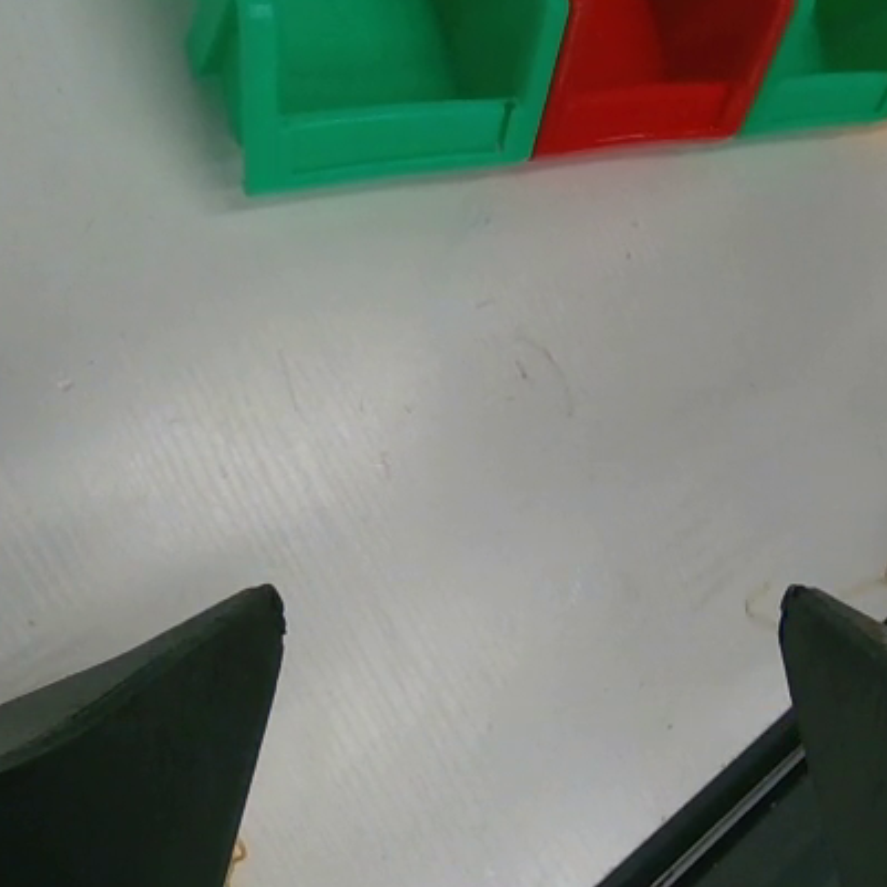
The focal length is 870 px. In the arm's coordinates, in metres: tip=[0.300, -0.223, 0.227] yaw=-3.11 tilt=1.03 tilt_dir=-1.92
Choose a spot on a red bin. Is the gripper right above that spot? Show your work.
Red bin: pixel (673, 40)
Going straight down, the gripper lands at: (245, 567)
Gap right in the image ≈ 0.191 m
Gap up in the image ≈ 0.250 m
Image right, in the arm's axes = (cos(yaw), sin(yaw)) = (cos(-3.11), sin(-3.11)) = (-1.000, -0.032)
Image up, in the arm's axes = (-sin(yaw), cos(yaw)) = (0.032, -1.000)
Move = gap right × image right + gap up × image up = 0.191 × (-1.000, -0.032) + 0.250 × (0.032, -1.000) = (-0.183, -0.256) m
New position = tip + move = (0.300, -0.223) + (-0.183, -0.256) = (0.117, -0.479) m
Distance to move = √((-0.183)² + (-0.256)²) = 0.315 m
Lined up (within 0.02 m)? 0.315 ≥ 0.02, so no
